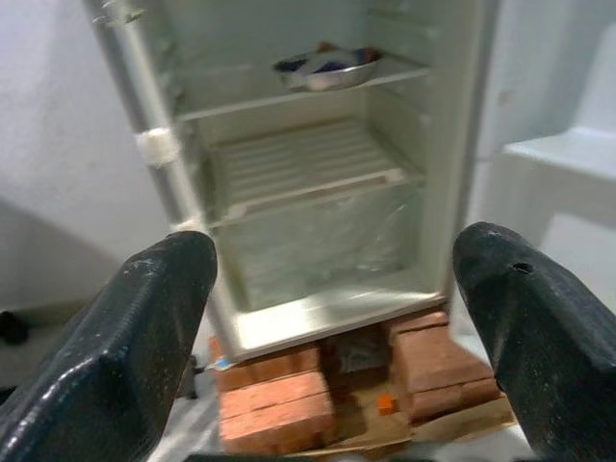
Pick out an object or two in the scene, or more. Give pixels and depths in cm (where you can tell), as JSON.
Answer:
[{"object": "wire shelf", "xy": [299, 164]}, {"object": "bowl", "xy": [326, 67], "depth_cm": 49.5}]

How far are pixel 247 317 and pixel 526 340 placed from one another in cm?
68.6

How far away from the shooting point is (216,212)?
59.9 centimetres

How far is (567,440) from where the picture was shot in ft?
0.21

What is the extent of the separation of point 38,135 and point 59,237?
253mm

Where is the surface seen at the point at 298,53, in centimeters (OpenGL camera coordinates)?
(-2.2, 33.7, -72.8)

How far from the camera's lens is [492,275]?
8.2 centimetres

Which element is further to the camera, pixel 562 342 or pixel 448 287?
pixel 448 287

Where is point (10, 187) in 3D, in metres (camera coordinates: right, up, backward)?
(-0.669, 0.103, -0.861)

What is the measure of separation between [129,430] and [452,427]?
2.576 ft

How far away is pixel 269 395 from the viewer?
2.348 feet

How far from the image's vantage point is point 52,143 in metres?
0.83

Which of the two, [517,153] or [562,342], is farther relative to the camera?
[517,153]

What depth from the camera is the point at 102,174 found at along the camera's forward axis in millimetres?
878

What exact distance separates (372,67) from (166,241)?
476 millimetres

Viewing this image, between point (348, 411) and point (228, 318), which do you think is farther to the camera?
point (348, 411)

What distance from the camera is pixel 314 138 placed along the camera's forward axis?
2.522ft

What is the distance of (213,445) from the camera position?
777 mm
